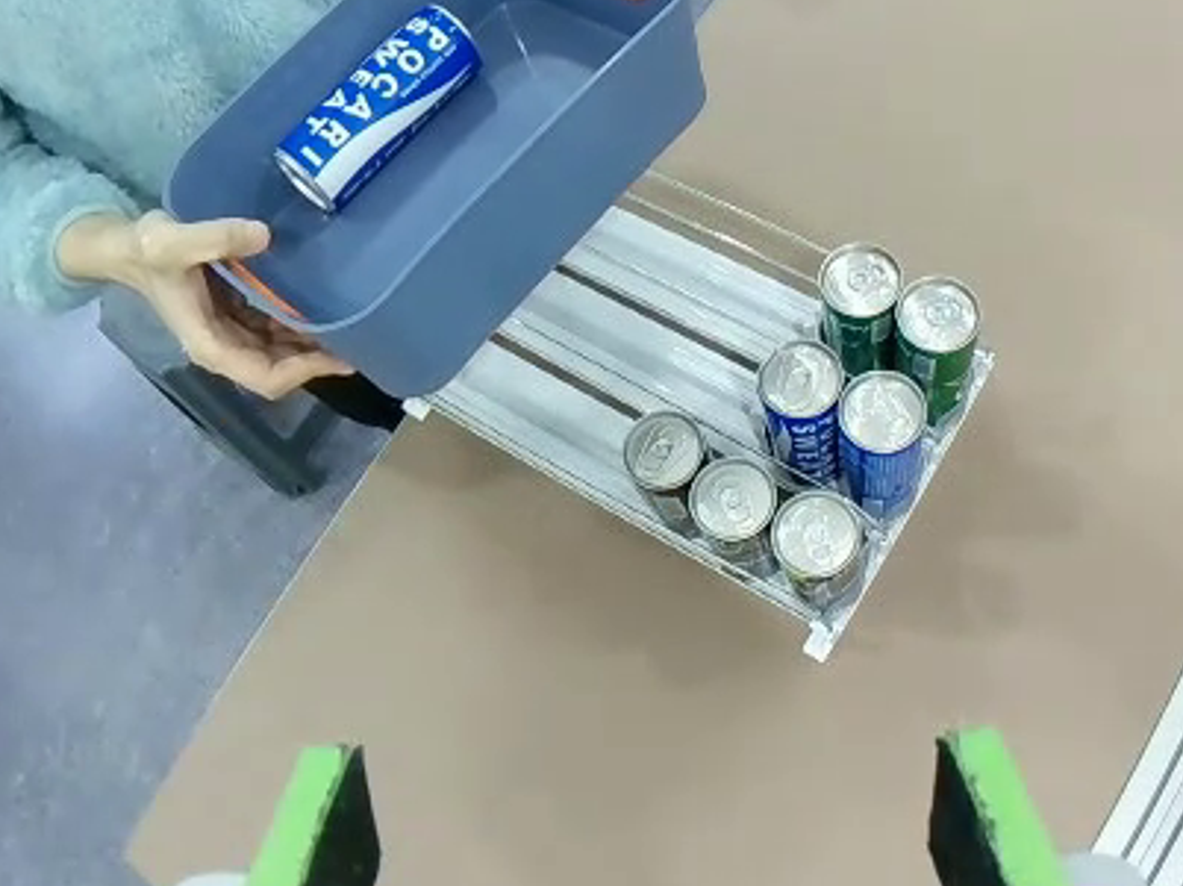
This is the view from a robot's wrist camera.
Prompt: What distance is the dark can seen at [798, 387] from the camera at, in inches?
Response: Looks like 24.3 in.

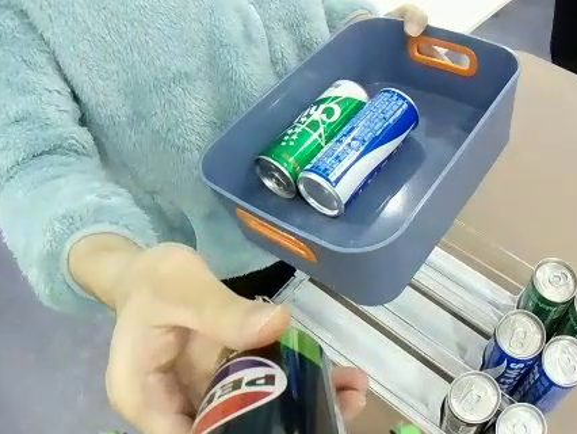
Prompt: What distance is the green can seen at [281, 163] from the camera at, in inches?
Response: Looks like 16.7 in.

